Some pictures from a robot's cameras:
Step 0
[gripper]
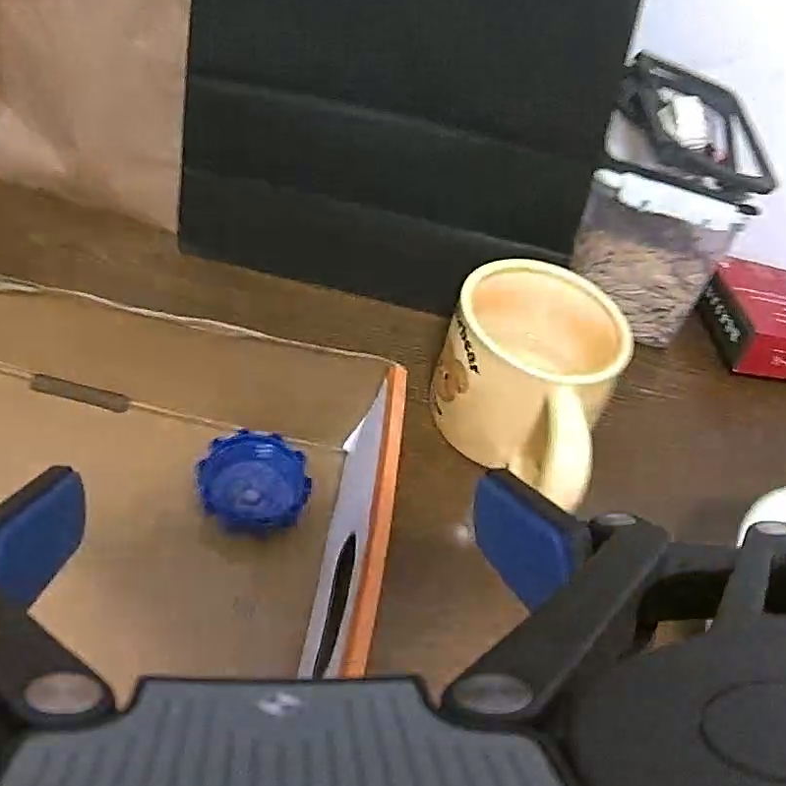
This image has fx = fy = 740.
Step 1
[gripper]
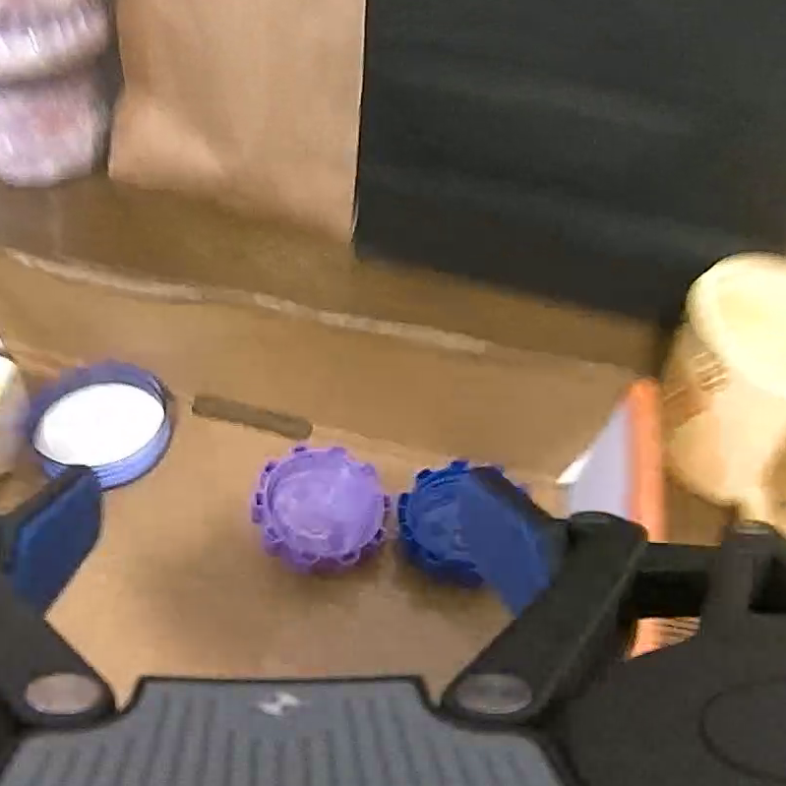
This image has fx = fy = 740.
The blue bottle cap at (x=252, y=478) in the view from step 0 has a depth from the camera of 341 millimeters.
